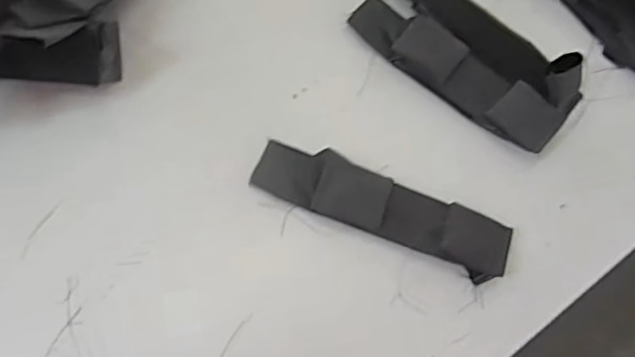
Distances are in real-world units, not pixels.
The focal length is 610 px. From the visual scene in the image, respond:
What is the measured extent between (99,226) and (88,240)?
0.013m

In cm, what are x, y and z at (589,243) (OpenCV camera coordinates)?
(21.7, 5.2, 48.5)

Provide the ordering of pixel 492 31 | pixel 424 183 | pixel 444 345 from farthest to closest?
pixel 492 31 → pixel 424 183 → pixel 444 345

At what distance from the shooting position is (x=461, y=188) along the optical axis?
480mm

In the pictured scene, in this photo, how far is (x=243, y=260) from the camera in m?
0.440

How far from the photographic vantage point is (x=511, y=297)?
458mm

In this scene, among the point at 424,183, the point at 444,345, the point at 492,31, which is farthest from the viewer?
the point at 492,31

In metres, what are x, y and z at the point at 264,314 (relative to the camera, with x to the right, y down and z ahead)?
(-0.037, 0.096, 0.431)

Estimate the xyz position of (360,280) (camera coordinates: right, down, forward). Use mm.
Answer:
(31, 74, 445)

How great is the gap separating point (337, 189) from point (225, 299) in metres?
0.116

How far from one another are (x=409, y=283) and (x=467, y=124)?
0.471 feet

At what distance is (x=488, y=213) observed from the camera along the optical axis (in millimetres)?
476

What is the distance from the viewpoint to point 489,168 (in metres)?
0.485

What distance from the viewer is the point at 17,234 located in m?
0.438

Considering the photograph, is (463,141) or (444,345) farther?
(463,141)

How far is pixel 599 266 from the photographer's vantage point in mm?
480

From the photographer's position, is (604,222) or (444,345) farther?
(604,222)

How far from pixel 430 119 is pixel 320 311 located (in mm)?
183

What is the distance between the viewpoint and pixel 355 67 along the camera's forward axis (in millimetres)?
521

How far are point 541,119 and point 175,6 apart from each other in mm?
323

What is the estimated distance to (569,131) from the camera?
1.707ft

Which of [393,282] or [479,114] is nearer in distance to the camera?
[393,282]

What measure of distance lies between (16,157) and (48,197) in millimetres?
41
